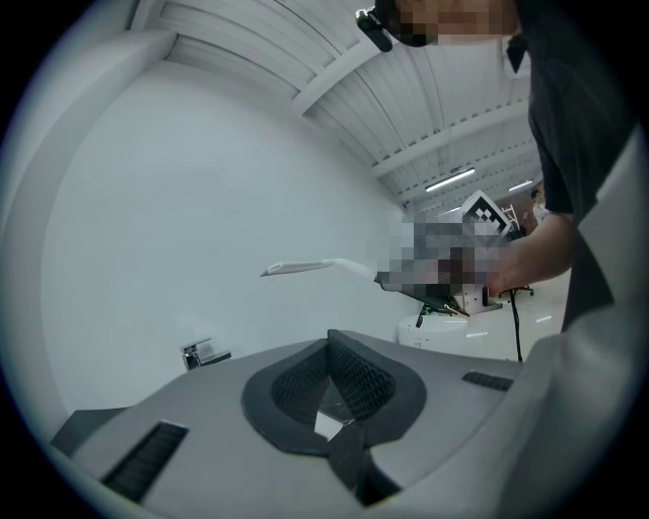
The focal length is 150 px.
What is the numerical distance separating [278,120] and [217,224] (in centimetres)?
120.0

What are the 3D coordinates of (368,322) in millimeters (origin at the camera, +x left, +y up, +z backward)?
(-339, -512, -1137)

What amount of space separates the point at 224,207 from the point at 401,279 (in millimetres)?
711

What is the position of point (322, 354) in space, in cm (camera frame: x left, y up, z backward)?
(0.2, -6.6, -9.5)

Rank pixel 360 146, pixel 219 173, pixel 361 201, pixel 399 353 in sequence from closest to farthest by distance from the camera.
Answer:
pixel 399 353, pixel 219 173, pixel 361 201, pixel 360 146

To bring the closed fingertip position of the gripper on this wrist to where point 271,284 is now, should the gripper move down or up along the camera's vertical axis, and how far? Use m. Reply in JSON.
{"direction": "down", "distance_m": 0.063}

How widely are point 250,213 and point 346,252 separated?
2.502 feet

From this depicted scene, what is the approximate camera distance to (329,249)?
1051 mm

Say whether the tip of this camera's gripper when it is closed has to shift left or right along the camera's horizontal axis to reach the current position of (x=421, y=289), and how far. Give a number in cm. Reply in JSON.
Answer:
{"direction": "right", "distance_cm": 13.5}

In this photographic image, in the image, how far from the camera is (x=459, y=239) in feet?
0.523

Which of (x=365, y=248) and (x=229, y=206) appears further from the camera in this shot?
(x=365, y=248)

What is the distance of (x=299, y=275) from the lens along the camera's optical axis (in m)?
0.792

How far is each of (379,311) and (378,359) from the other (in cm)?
140.6

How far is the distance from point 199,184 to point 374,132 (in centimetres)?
258.3

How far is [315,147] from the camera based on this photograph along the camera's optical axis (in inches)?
54.65

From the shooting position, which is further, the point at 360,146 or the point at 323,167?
the point at 360,146

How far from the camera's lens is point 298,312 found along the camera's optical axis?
2.350 ft

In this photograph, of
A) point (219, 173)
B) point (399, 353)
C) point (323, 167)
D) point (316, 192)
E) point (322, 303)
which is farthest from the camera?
point (323, 167)

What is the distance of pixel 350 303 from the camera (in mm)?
1037

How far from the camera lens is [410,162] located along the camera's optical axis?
2858 millimetres

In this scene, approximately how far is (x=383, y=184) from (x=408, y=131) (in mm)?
1469

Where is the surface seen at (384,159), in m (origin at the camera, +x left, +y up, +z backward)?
(-1.189, 1.996, -2.665)

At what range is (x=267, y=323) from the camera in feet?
1.924

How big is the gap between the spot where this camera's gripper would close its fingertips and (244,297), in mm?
560

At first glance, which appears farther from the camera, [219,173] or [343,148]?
[343,148]

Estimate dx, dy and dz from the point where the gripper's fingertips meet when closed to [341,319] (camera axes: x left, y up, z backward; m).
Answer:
(-0.089, -0.334, -0.811)

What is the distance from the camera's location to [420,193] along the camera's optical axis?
400.6 cm
